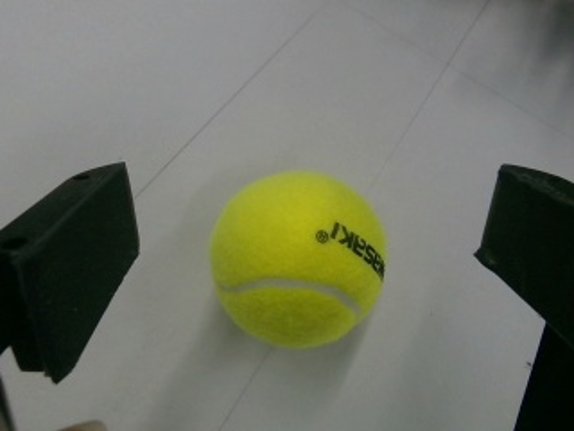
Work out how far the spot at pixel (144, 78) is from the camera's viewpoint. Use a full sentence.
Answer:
The z-distance from the camera to the spot at pixel (144, 78) is 0.214 m.
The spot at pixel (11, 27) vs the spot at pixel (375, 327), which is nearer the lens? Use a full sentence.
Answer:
Between the spot at pixel (375, 327) and the spot at pixel (11, 27), the nearer to the camera turns out to be the spot at pixel (375, 327).
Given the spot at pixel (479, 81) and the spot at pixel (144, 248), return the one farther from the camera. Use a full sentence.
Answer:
In this photo, of the spot at pixel (479, 81) and the spot at pixel (144, 248), the more distant one is the spot at pixel (479, 81).
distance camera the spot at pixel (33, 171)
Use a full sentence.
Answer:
The spot at pixel (33, 171) has a depth from the camera of 0.181 m.
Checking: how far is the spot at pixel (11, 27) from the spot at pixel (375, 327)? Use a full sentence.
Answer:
The estimated distance from the spot at pixel (375, 327) to the spot at pixel (11, 27) is 0.249 m.
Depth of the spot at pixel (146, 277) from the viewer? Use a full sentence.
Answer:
The depth of the spot at pixel (146, 277) is 0.170 m.
